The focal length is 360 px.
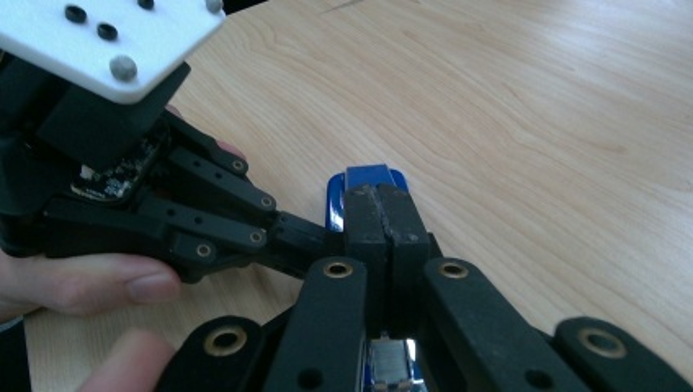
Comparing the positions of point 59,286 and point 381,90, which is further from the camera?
point 381,90

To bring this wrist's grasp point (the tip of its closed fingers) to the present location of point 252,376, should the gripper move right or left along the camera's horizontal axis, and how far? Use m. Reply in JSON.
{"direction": "left", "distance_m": 0.023}

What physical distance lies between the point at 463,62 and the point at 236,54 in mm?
212

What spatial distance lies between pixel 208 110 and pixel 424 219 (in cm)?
19.6

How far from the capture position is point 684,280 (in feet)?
0.584

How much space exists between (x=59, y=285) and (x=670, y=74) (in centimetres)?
40.8

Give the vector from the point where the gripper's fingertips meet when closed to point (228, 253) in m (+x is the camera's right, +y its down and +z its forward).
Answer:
(-0.056, 0.017, 0.029)

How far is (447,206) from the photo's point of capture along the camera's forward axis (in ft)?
0.707

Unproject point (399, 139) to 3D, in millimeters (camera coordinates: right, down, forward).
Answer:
(38, -40, 254)

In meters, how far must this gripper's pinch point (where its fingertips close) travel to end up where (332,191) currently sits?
0.104

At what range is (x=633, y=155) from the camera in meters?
0.231

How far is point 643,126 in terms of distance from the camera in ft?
0.809

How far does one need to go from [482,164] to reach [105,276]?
0.697 ft

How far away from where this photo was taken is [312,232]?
0.162m

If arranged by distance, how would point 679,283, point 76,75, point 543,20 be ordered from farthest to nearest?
1. point 543,20
2. point 679,283
3. point 76,75

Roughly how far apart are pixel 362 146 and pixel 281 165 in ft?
0.190

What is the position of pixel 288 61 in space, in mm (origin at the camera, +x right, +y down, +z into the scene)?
(-53, -125, 328)

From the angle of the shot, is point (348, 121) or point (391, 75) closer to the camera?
point (348, 121)

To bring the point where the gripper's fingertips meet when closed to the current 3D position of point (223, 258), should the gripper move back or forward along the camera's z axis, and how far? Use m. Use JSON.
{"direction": "forward", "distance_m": 0.027}

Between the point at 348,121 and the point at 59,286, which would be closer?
the point at 59,286

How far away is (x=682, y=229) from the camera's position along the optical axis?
19.5cm

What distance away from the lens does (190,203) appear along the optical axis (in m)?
0.156

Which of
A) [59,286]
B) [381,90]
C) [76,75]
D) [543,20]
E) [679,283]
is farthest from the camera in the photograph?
[543,20]

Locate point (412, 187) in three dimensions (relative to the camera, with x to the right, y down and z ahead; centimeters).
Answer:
(4.2, -0.5, 22.6)

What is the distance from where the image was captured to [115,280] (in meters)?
0.119

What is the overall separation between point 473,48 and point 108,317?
0.341 m

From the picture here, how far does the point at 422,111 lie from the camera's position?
27.1cm
